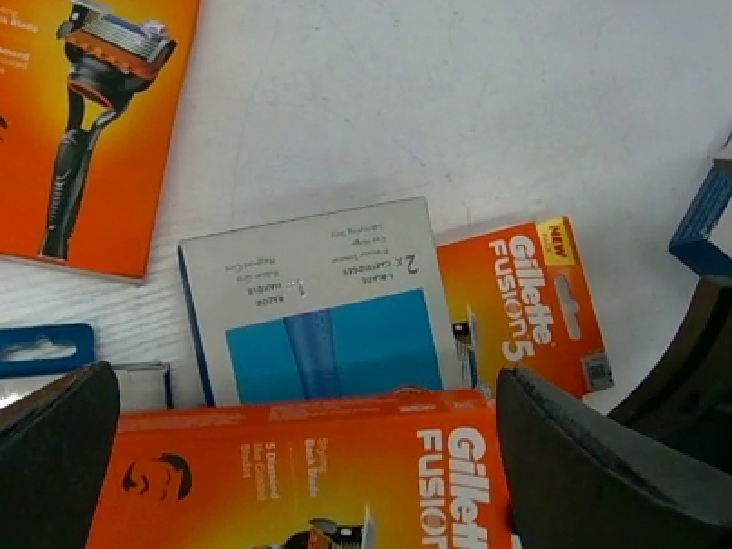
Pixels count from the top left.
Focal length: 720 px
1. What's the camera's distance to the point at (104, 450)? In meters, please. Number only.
0.138
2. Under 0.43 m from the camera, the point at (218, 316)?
yes
